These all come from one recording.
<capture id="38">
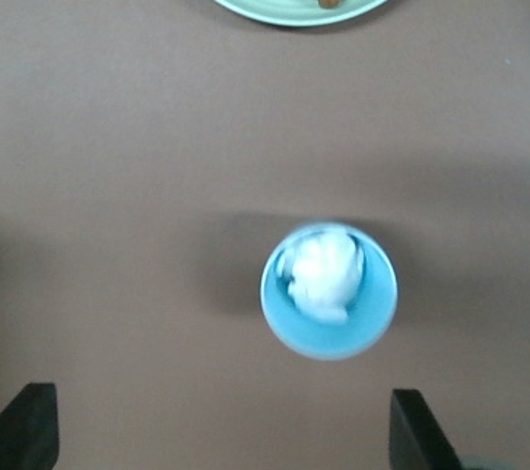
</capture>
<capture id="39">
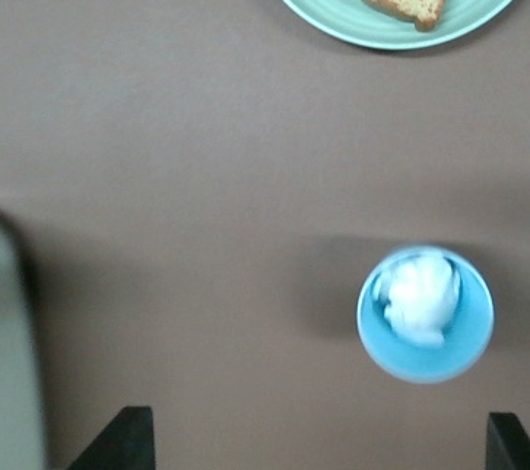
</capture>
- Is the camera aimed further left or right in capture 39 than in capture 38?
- Left
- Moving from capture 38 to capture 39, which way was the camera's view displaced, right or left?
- Left
